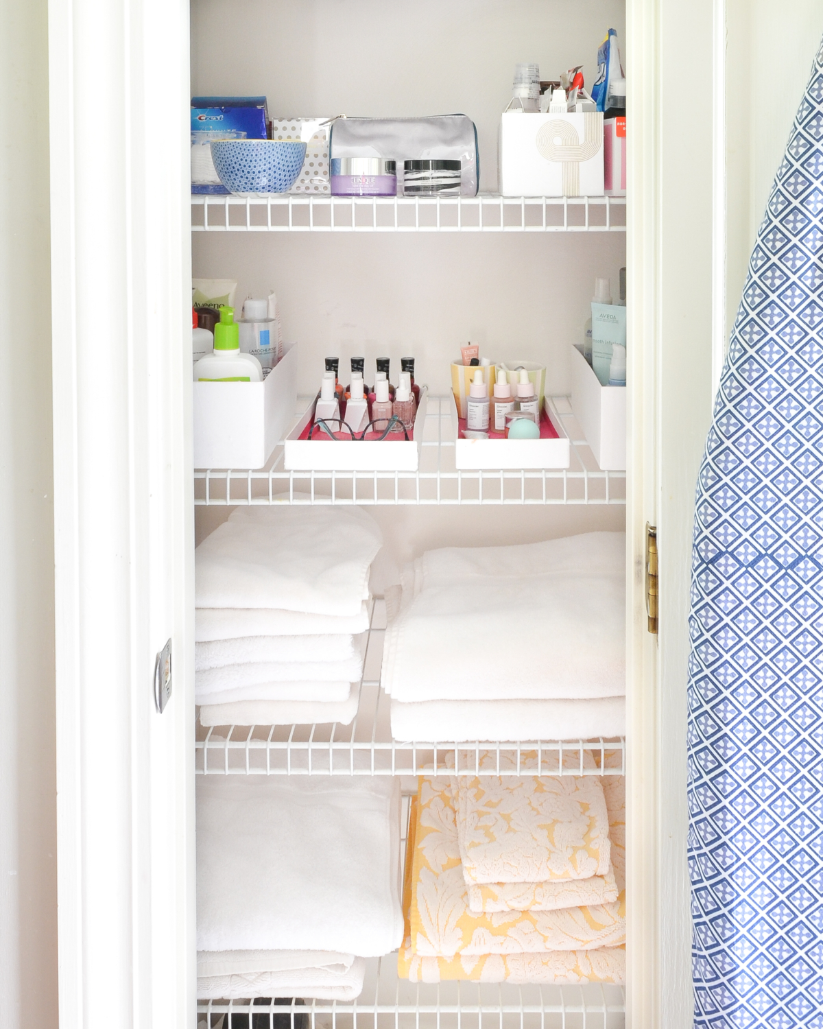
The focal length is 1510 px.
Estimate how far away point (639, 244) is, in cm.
180.0
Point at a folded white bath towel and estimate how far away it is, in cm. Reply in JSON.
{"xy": [506, 719], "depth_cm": 198.7}
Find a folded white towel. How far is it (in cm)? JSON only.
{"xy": [518, 615], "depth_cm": 203.5}
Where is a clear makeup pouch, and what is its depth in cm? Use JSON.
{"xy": [411, 142], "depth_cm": 204.3}
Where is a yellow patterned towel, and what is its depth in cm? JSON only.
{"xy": [502, 962], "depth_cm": 201.5}
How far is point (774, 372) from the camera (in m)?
1.516
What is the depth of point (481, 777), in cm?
222.8
